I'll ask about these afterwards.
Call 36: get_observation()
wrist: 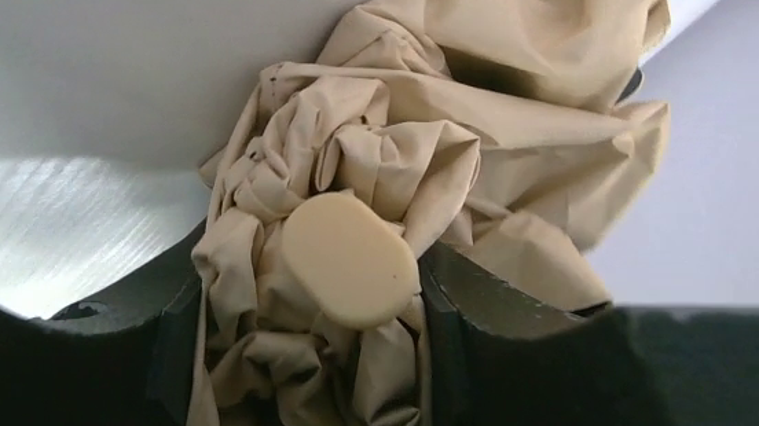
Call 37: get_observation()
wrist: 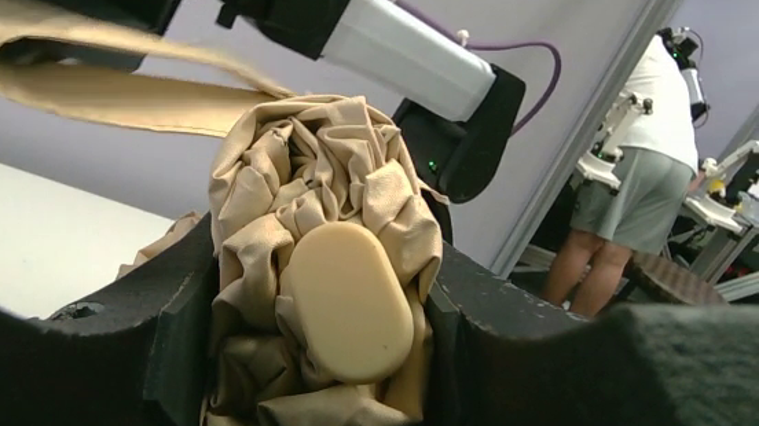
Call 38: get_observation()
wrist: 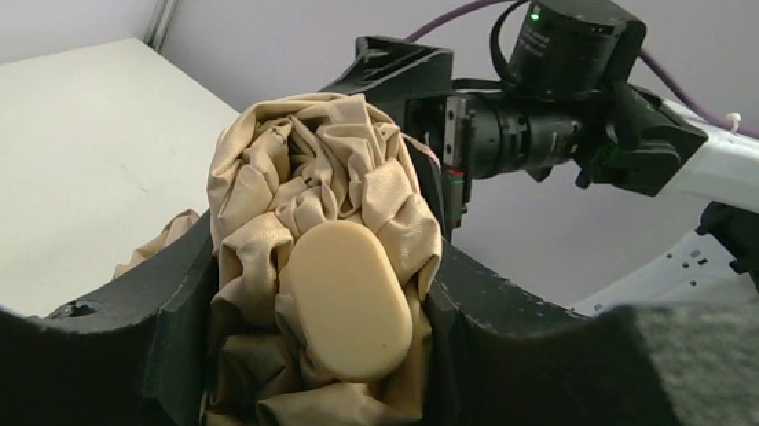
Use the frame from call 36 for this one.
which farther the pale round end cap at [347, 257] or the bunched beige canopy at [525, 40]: The bunched beige canopy.
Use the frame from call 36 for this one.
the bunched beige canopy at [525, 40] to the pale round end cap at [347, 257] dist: 73 millimeters.
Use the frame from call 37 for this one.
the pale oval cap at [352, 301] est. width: 16 millimeters.
